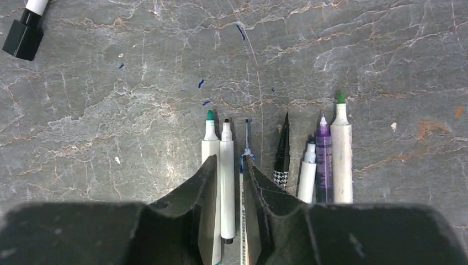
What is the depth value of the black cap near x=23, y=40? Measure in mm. 162 mm.
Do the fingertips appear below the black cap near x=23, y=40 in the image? Yes.
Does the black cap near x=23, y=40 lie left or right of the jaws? Left.
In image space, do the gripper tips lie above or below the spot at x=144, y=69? Below.
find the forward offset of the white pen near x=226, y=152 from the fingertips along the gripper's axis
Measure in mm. 8 mm.
